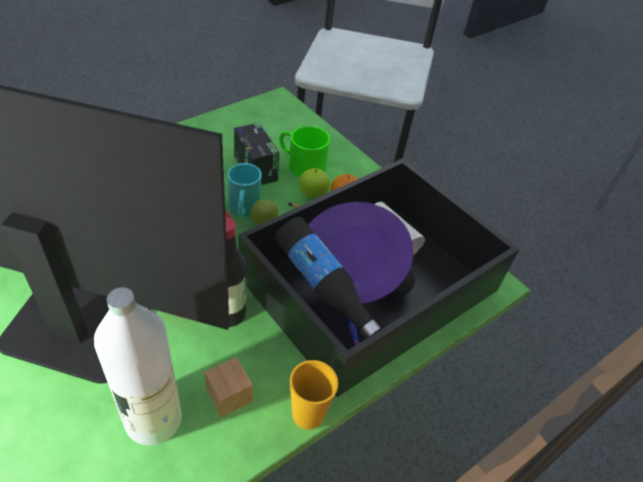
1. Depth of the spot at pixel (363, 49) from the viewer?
2.075 metres
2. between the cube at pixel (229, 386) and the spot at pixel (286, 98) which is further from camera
the spot at pixel (286, 98)
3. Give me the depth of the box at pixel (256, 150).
1.200 metres
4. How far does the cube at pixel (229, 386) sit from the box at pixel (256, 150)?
0.548 metres
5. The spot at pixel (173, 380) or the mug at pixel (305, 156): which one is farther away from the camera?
the mug at pixel (305, 156)
